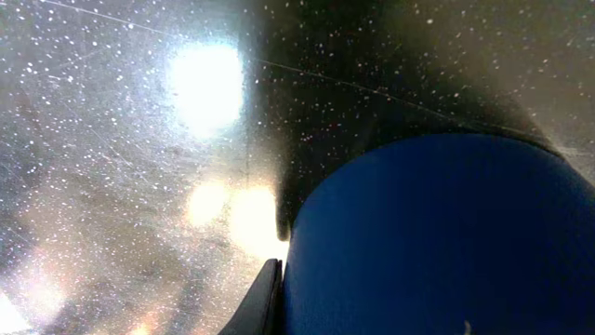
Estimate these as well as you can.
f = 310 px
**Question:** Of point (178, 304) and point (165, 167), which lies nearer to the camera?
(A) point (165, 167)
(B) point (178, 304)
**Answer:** (A) point (165, 167)

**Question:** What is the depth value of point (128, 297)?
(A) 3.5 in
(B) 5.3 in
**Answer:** (B) 5.3 in

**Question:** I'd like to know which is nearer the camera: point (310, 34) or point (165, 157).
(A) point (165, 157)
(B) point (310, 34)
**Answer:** (B) point (310, 34)

